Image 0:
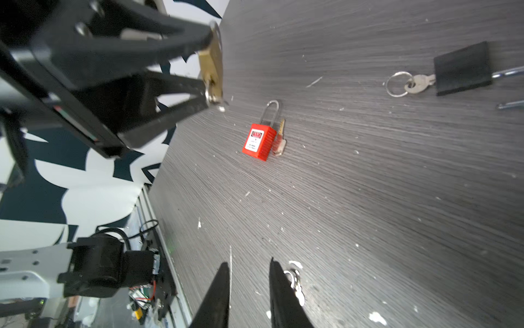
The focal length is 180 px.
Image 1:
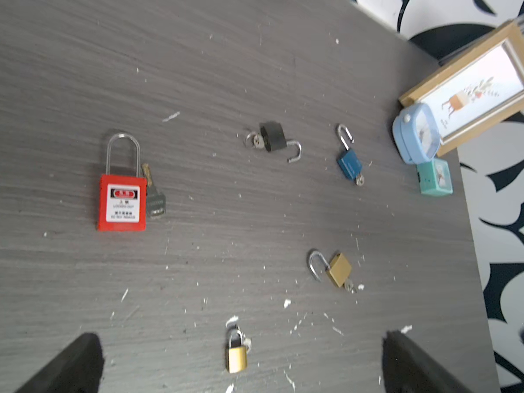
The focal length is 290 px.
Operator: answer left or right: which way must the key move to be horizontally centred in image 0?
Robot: left
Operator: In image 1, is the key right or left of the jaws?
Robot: left
